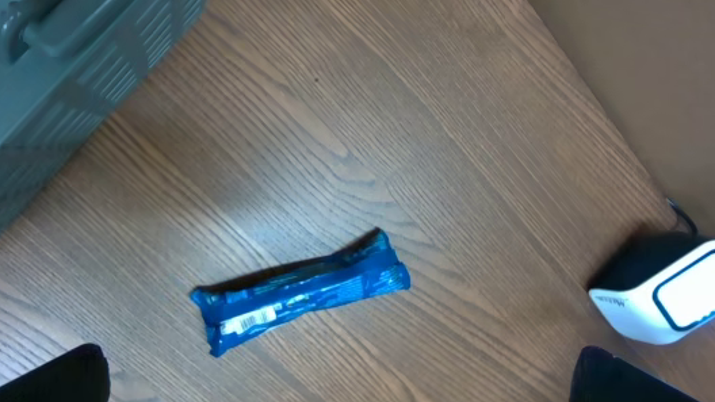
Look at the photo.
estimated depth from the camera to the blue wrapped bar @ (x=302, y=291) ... 38.4cm
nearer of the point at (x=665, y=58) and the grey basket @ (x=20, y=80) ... The grey basket @ (x=20, y=80)
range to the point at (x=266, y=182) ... 40.0cm
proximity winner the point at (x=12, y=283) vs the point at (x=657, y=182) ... The point at (x=12, y=283)
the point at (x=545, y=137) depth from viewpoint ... 49.6cm
